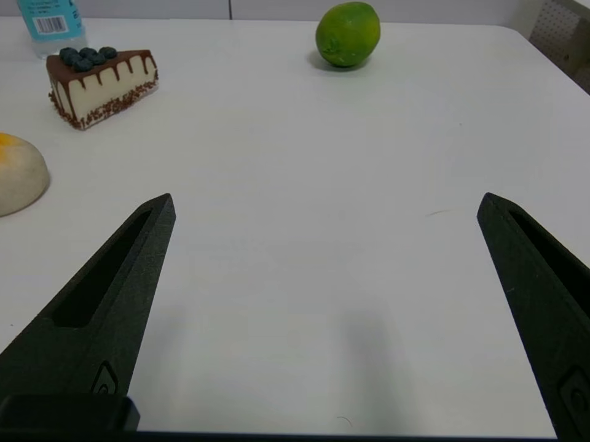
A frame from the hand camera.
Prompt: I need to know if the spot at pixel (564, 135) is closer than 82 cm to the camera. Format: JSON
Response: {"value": true}

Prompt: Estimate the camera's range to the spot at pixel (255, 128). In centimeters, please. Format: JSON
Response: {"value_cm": 35.6}

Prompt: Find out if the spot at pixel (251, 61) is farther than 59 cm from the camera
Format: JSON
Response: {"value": false}

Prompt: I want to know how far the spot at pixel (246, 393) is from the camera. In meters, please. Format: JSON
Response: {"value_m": 0.185}

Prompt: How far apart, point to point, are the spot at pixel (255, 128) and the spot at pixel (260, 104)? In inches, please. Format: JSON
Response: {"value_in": 1.8}

